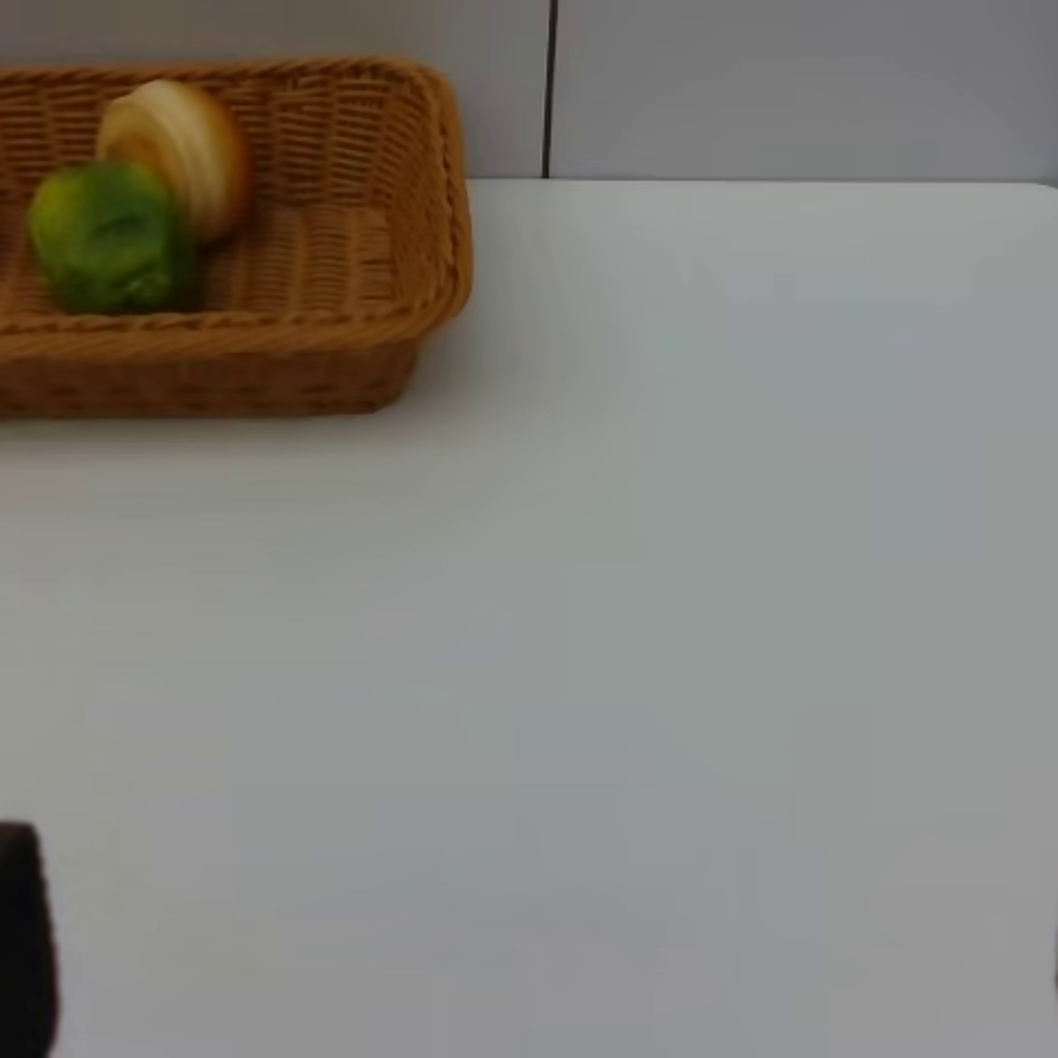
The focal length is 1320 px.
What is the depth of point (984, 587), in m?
0.498
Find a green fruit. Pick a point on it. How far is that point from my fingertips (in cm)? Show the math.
Where the fingertips would meet: at (562, 878), depth ≈ 12.0 cm
Green fruit: at (113, 247), depth ≈ 52.2 cm
Ahead = object depth − fingertip depth = 52.2 − 12.0 = 40.2 cm
Right of the fingertips ≈ -16.0 cm
Down from the fingertips ≈ -14.4 cm
Distance = √(ahead² + right² + down²) = √(40.2² + (-16.0)² + (-14.4)²) = 45.6 cm
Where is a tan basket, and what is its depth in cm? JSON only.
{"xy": [344, 270], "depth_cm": 60.9}
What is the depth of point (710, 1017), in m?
0.383
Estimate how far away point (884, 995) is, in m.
0.388
